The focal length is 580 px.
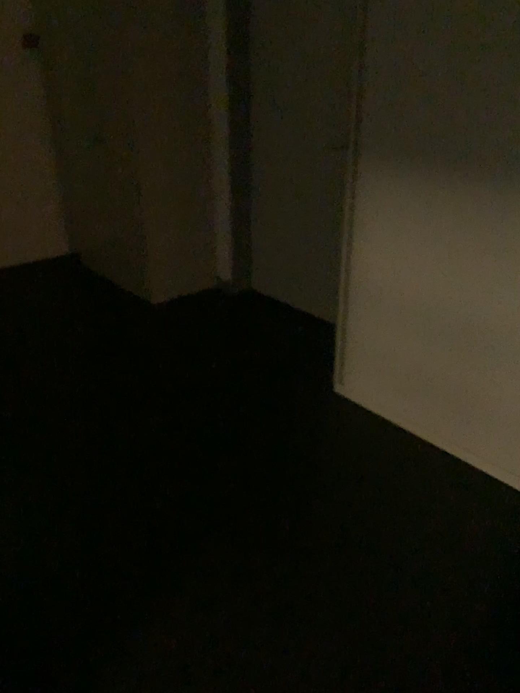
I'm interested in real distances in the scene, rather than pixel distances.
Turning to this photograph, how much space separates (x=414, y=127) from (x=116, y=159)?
209 cm

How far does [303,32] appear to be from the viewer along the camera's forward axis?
2.95m

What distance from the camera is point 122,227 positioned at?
3723 mm

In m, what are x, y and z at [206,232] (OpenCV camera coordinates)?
(-0.34, -0.69, 3.80)

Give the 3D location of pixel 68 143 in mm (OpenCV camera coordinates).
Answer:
(-1319, -1349, 4027)

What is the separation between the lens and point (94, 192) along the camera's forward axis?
3875mm

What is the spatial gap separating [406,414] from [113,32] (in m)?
2.50

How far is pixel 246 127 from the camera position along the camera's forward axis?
3463mm

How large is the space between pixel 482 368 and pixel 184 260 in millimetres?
2216

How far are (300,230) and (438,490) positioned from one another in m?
1.79

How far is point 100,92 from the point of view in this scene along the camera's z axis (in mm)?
3422

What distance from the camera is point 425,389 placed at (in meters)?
2.31

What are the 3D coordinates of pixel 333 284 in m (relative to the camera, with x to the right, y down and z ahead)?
(0.43, -0.31, 3.34)

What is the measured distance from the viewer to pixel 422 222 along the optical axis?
2.09 metres

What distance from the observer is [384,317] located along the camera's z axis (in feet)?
7.81

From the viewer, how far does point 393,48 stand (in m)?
2.00

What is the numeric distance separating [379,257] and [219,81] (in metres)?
1.73

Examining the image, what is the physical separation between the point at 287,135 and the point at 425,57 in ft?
4.67
